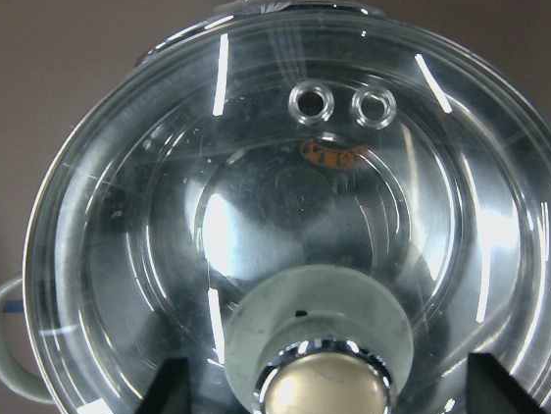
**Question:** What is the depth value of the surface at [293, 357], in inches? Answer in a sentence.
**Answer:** The z-distance from the camera to the surface at [293, 357] is 5.4 inches.

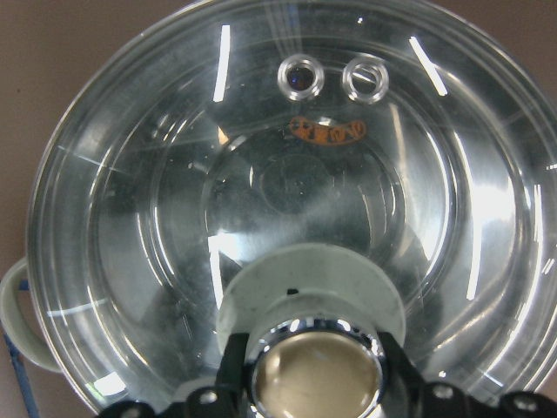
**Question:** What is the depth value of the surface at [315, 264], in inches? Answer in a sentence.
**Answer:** The z-distance from the camera to the surface at [315, 264] is 5.9 inches.

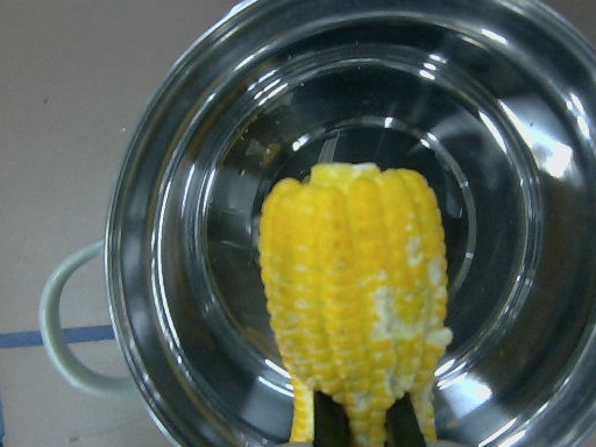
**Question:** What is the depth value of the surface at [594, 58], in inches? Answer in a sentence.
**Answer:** The z-distance from the camera to the surface at [594, 58] is 8.6 inches.

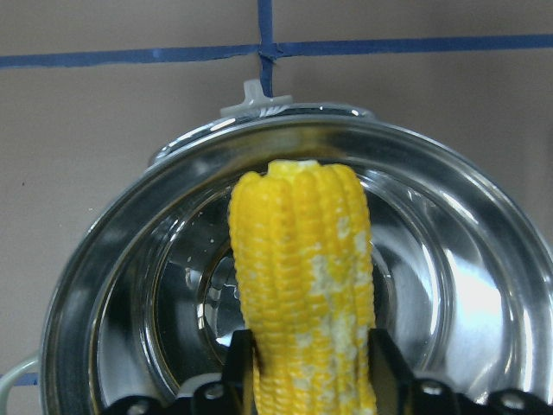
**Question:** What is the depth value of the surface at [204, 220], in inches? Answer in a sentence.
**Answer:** The z-distance from the camera to the surface at [204, 220] is 10.0 inches.

